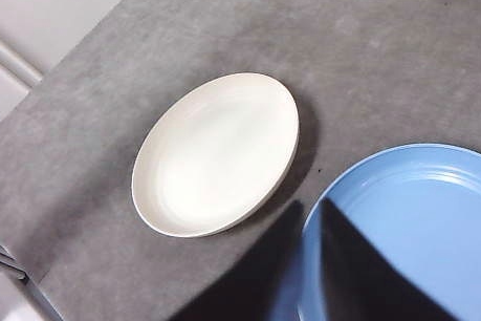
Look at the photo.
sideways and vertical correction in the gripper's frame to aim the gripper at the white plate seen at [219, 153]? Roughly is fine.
Left: 0.10 metres, down: 0.17 metres
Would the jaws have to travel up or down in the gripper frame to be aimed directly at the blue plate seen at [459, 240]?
Down
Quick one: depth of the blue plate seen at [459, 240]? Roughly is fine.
0.37 metres
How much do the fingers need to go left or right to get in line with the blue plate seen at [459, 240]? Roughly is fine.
Right: 0.12 metres
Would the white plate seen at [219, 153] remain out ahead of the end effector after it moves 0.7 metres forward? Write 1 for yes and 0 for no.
0
